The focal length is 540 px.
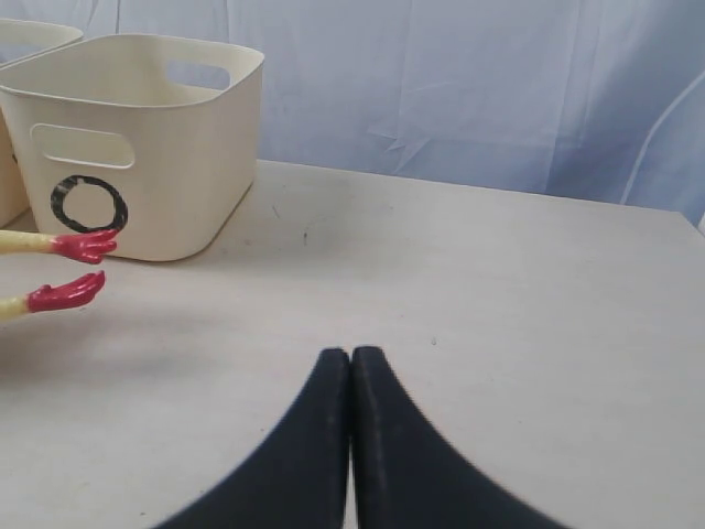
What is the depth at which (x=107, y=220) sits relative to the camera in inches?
17.77

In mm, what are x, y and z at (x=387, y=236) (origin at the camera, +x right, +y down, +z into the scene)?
(38, -5, 560)

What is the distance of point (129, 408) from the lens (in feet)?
1.128

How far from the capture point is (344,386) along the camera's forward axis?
0.097 m

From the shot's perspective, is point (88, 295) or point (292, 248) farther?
point (292, 248)

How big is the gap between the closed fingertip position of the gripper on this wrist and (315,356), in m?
0.283

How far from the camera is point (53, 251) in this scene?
14.59 inches

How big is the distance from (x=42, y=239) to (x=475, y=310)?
334mm

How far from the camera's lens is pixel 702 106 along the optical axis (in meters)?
0.696

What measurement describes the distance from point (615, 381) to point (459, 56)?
468 millimetres

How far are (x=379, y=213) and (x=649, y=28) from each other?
1.329 ft

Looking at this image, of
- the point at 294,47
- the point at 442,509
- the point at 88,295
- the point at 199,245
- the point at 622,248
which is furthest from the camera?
the point at 294,47

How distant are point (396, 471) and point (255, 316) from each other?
0.370 metres

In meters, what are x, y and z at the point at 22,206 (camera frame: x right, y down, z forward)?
(-0.311, -0.033, 0.520)

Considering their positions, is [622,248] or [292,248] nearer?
[292,248]

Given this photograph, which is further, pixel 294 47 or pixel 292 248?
pixel 294 47

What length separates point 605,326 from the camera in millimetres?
462

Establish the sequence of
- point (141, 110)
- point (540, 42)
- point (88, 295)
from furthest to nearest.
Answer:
point (540, 42) → point (141, 110) → point (88, 295)

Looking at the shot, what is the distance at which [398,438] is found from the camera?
80 millimetres

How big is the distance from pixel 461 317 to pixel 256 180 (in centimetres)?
31.5

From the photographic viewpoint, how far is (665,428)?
0.370m

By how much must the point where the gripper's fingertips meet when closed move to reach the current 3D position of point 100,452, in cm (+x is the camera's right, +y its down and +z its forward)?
(-14.3, 9.0, 19.5)

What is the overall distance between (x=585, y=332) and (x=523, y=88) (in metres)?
0.388

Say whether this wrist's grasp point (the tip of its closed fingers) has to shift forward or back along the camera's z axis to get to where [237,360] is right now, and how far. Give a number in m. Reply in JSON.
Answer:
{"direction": "forward", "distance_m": 0.267}

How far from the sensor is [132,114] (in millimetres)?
386

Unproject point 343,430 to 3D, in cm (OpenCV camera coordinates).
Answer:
(-0.1, 3.0, 8.7)

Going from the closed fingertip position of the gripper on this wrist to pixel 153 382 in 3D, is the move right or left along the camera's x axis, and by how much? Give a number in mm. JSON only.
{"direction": "left", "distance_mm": 130}
